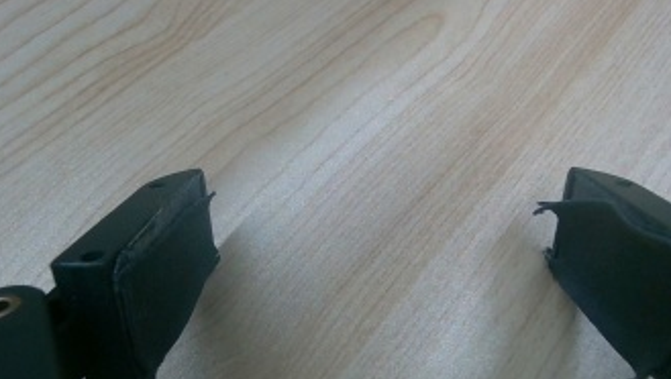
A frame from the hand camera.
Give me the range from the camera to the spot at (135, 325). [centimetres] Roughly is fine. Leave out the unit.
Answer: 7
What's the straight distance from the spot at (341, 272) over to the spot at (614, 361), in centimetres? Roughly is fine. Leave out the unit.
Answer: 6
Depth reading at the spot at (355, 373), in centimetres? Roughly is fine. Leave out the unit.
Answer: 10
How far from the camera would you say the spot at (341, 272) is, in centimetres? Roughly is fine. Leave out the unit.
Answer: 10
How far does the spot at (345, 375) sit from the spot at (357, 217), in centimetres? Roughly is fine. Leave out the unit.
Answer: 4
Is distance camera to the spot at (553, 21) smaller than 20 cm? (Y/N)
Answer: Y
